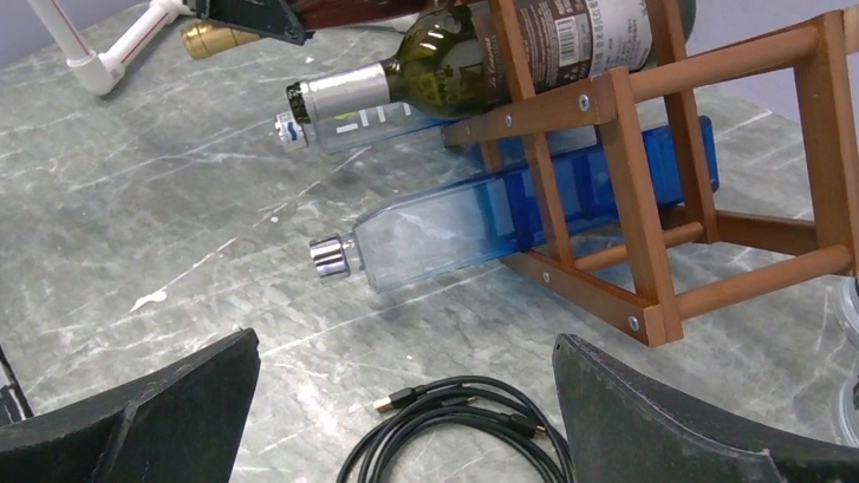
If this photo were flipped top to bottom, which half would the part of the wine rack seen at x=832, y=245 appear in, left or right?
right
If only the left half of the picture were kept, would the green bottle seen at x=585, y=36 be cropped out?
yes
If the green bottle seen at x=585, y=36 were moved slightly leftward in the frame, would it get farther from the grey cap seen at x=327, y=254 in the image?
no
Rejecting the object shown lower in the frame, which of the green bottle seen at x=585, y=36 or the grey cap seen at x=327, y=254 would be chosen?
the green bottle
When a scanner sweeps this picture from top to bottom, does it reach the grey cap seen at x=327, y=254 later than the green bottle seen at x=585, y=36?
yes
